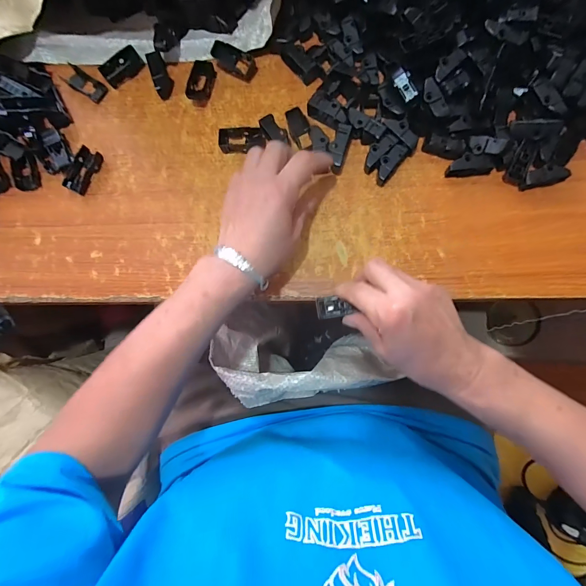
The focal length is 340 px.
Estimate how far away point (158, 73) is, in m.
0.40
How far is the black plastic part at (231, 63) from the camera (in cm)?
40.2
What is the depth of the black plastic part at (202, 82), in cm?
40.4
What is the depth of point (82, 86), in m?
0.41
